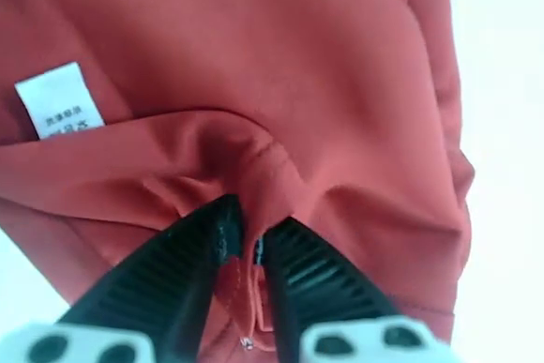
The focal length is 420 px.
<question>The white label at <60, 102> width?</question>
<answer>0.019 m</answer>
